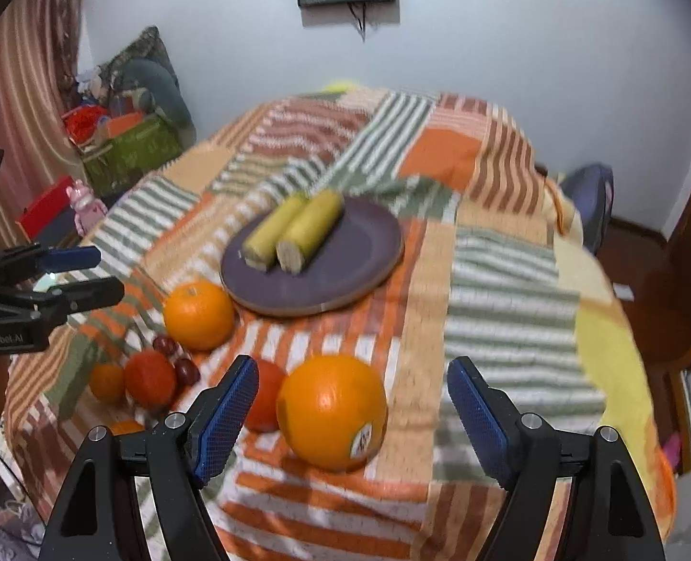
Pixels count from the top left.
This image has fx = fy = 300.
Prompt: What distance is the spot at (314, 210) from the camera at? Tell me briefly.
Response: Approximately 31 centimetres.

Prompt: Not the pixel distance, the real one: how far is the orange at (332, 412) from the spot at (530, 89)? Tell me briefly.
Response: Roughly 145 centimetres in a straight line.

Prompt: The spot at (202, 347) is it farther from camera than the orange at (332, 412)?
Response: yes

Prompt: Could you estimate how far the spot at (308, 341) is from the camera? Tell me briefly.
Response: The depth is 22 centimetres.

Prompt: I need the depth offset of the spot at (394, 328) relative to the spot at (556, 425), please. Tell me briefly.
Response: Around 9 centimetres, I think.

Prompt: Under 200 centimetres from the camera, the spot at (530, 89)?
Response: yes

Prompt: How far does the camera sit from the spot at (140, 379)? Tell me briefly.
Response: 17 centimetres from the camera.

